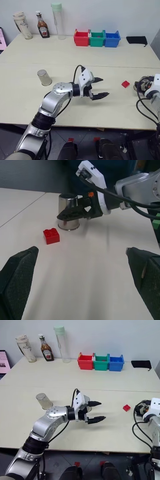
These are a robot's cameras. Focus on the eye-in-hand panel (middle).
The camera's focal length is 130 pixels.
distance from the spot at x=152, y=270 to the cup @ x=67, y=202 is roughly 25 cm
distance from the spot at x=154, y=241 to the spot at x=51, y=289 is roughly 26 cm
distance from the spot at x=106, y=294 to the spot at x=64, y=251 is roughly 12 cm
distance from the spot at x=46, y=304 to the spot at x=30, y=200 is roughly 43 cm
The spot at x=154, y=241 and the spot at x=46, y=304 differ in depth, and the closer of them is the spot at x=46, y=304.
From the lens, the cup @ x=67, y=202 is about 30 cm away.
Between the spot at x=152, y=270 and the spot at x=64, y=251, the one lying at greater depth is the spot at x=64, y=251.
